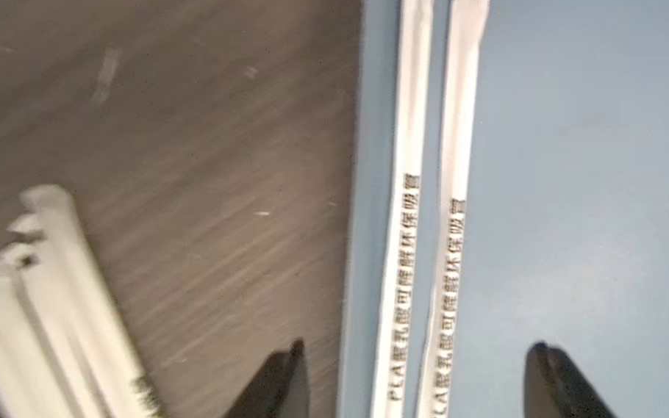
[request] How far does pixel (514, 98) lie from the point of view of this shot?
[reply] Close to 0.192 meters.
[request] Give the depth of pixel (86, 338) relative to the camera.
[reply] I'd estimate 0.239 meters.
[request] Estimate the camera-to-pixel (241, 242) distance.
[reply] The depth is 0.226 meters.
